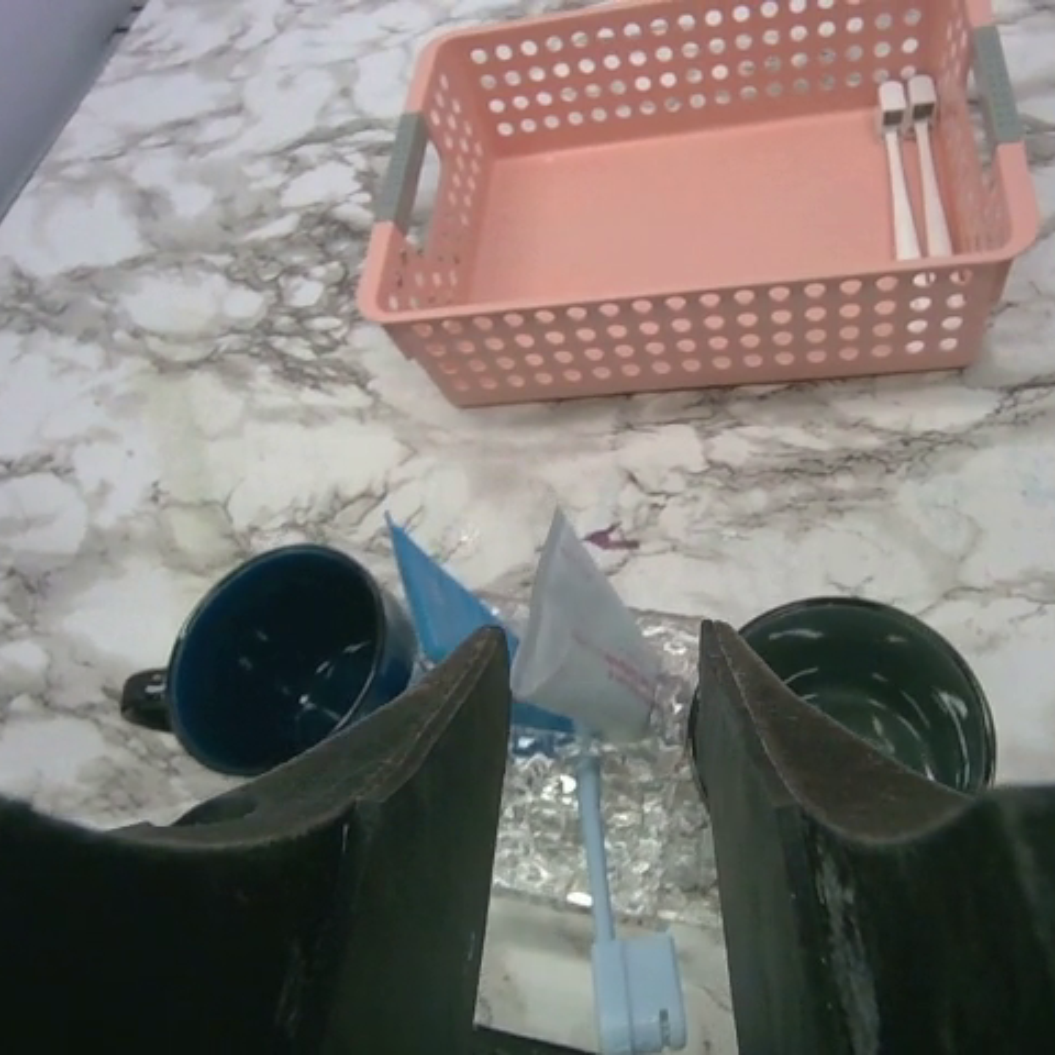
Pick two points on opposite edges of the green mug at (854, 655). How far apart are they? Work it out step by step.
Physical size ~ 7.6 cm
Endpoints: (779, 606), (994, 748)
Apparent size = sqrt((994 - 779)**2 + (748 - 606)**2) = 258 px
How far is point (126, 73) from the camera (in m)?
0.696
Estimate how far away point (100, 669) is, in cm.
43.6
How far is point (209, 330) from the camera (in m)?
0.534
